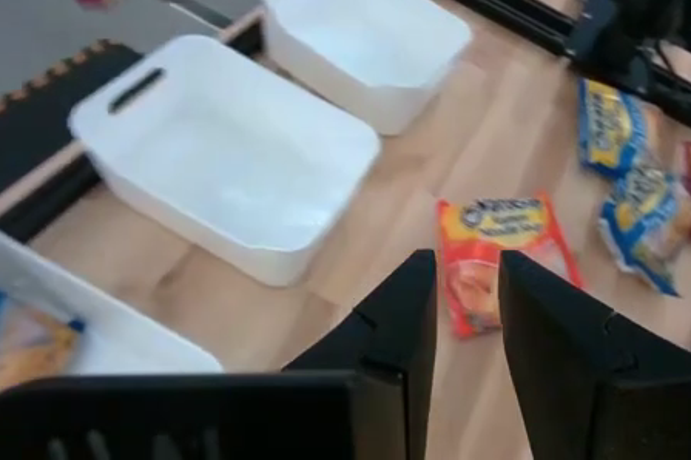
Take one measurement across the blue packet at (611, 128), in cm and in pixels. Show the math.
True size ≈ 9.2 cm
Opposite edges: (581, 128), (656, 130)
Size in pixels = √((656 − 581)² + (130 − 128)²) = 75 px
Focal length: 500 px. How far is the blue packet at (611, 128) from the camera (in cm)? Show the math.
Depth = focal length × true size ÷ size in pixels = 500 × 9.2 ÷ 75 = 61.3 cm
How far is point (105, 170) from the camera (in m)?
0.373
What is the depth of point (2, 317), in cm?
28.6
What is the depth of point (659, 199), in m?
0.504
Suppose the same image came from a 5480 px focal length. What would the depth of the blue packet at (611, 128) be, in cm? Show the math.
Depth = focal length × true size ÷ size in pixels = 5480 × 9.2 ÷ 75 = 672.2 cm
